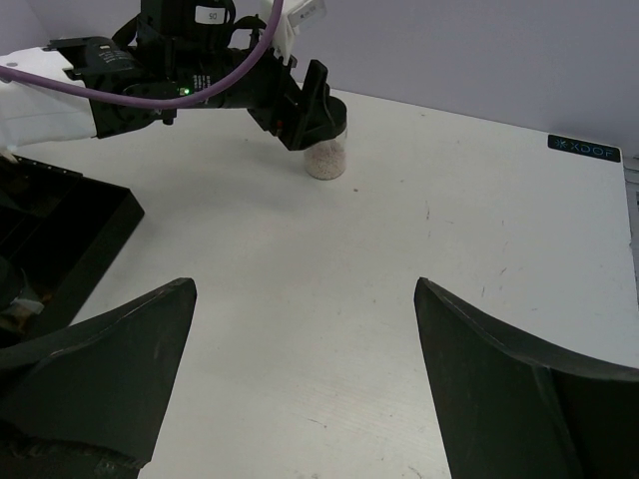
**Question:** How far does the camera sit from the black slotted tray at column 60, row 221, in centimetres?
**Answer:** 53.2

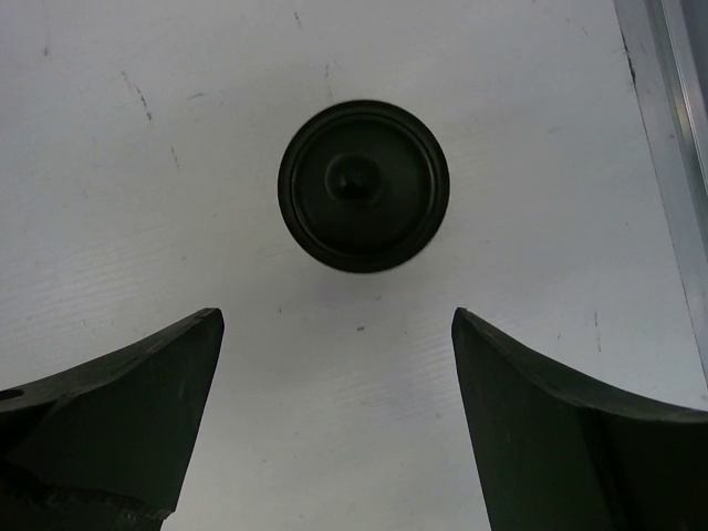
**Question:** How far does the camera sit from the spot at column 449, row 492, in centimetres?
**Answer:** 27.8

